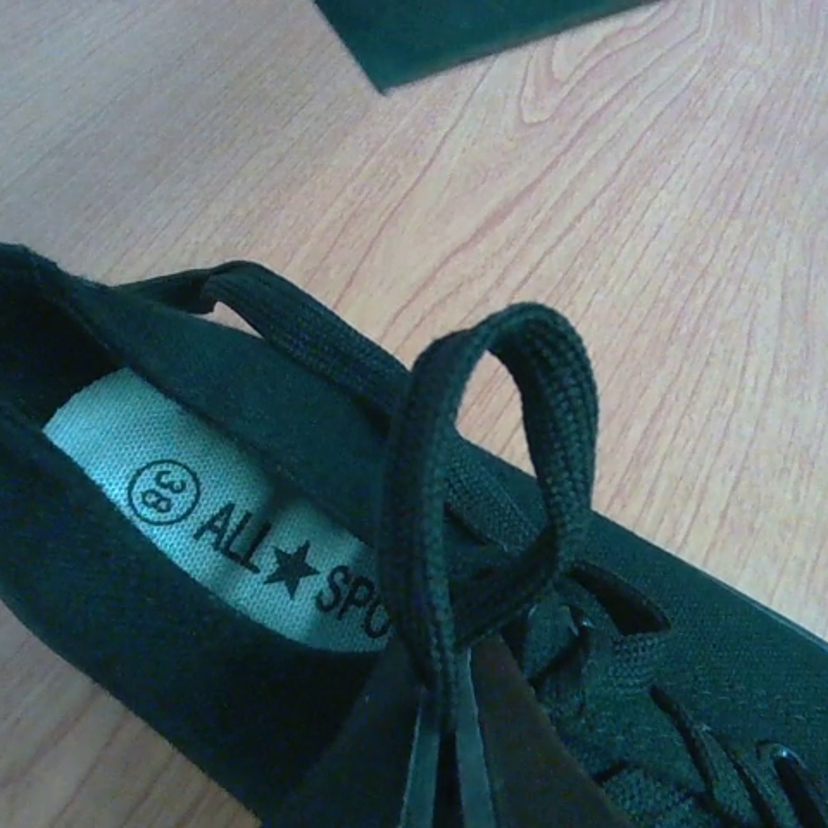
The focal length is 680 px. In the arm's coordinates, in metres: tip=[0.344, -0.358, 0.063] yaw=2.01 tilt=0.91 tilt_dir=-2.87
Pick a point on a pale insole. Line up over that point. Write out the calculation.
Pale insole: at (226, 518)
Spot straight below the gripper: (397, 690)
Offset right in the picture ≈ -0.033 m
Offset up in the picture ≈ 0.020 m
Picture right, in the arm's axes = (cos(yaw), sin(yaw)) = (cos(2.01), sin(2.01)) = (-0.425, 0.905)
Picture up, in the arm's axes = (-sin(yaw), cos(yaw)) = (-0.905, -0.425)
Move = offset right × picture right + offset up × picture up = -0.033 × (-0.425, 0.905) + 0.020 × (-0.905, -0.425) = (-0.004, -0.038) m
Goal = tip + move = (0.344, -0.358) + (-0.004, -0.038) = (0.340, -0.396) m
Length of the move = √((-0.004)² + (-0.038)²) = 0.038 m
Lined up before the move (within 0.02 m)? 0.038 ≥ 0.02, so no
